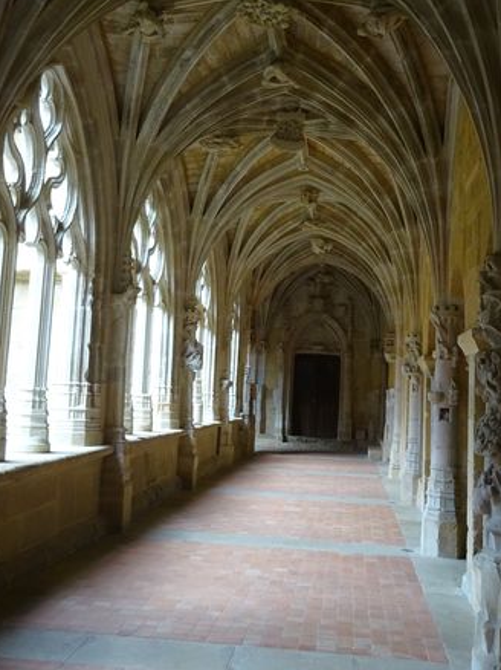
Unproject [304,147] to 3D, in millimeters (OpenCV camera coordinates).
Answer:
(950, -3274, 13136)

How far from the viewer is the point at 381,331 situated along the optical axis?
95.8ft

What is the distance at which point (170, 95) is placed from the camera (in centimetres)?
940

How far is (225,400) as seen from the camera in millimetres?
19081

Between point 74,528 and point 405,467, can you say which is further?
point 405,467

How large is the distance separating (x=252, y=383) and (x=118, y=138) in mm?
16904

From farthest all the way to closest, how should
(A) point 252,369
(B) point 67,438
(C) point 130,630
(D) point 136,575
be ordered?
1. (A) point 252,369
2. (B) point 67,438
3. (D) point 136,575
4. (C) point 130,630

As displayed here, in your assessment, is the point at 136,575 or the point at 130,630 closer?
the point at 130,630

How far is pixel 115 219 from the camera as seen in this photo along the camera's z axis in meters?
9.55

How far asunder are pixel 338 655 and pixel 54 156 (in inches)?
236

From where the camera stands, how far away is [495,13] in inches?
211

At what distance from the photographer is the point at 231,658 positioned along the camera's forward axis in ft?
16.9

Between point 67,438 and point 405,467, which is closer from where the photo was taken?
point 67,438

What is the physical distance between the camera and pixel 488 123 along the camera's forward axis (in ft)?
18.2

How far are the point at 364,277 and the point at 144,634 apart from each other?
2066 cm

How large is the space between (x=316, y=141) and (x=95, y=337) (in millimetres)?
6336

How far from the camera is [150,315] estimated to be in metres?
12.4

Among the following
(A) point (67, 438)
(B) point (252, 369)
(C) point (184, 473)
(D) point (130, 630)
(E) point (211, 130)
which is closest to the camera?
(D) point (130, 630)

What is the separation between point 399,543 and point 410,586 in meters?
2.16

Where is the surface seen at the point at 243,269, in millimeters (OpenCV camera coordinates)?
(-175, -1700, 19783)

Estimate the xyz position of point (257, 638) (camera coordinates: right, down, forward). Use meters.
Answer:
(0.05, 2.19, 5.59)

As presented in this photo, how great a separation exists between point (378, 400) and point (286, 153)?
1688cm

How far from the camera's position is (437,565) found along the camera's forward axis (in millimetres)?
8241
